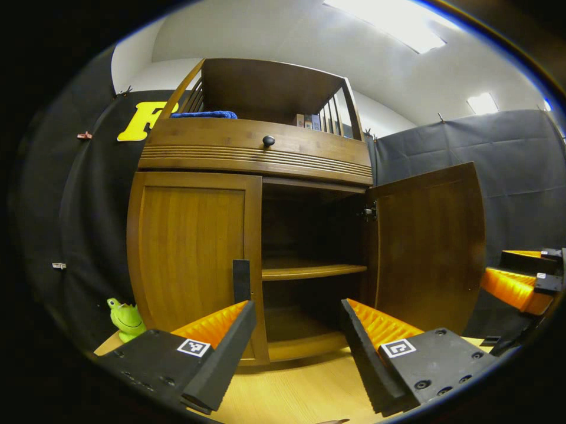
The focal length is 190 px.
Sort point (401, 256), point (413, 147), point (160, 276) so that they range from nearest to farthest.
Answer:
point (160, 276), point (401, 256), point (413, 147)

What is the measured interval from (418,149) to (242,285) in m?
1.434

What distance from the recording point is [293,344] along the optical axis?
429 mm

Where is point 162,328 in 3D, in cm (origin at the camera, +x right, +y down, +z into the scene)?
(-27.9, 29.2, 28.1)

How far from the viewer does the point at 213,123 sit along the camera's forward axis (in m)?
0.379

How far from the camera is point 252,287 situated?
0.348 m

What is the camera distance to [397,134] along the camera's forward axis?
1.196 m

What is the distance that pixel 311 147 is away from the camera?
1.417 feet

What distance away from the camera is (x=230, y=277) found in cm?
34.4

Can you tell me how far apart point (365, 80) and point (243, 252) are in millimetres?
2408

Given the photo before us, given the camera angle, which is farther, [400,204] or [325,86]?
[325,86]

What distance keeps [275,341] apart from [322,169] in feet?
1.892

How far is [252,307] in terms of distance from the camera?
141 mm

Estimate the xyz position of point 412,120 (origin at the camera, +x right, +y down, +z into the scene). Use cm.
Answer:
(190.9, -159.3, 202.8)

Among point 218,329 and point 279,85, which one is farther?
point 279,85

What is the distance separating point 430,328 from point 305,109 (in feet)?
3.536

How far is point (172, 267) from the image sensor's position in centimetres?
31.5

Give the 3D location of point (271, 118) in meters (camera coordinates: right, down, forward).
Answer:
(-0.066, -0.541, 0.850)

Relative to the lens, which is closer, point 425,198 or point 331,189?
point 425,198

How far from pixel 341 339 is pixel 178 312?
475mm

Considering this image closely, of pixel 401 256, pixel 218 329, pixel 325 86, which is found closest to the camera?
pixel 218 329

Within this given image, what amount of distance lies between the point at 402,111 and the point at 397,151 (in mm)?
1505

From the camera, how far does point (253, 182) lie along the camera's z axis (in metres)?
0.383
